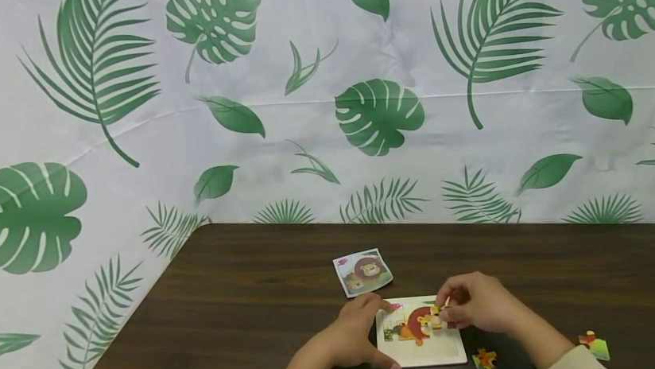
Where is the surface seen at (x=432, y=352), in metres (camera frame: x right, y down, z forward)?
(0.134, 0.237, 0.484)

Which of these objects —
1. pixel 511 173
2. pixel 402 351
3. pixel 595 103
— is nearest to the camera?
pixel 402 351

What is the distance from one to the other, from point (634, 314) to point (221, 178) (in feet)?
2.289

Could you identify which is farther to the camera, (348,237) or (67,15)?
(348,237)

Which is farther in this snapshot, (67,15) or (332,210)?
(332,210)

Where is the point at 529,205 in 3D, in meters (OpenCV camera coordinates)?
(0.369, 0.043, 0.659)

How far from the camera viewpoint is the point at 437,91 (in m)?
0.579

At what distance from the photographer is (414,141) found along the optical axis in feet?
2.083

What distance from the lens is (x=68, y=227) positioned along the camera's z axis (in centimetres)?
52.6

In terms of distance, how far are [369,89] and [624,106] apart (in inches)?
15.89

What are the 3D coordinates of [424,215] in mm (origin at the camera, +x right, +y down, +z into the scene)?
(183, 65, 705)

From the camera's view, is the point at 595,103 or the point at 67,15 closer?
the point at 67,15

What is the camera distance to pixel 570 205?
2.104 feet

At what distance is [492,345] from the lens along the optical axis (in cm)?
47.9

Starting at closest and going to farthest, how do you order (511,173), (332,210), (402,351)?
(402,351)
(511,173)
(332,210)

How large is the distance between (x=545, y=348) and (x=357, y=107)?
1.452ft

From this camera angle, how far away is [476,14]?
509 mm

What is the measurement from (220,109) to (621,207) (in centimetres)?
73.1

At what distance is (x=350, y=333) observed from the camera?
0.434 meters

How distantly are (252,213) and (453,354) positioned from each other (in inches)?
17.98

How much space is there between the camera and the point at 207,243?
72.9 centimetres

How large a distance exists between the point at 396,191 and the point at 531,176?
0.241m

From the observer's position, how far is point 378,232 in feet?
2.317
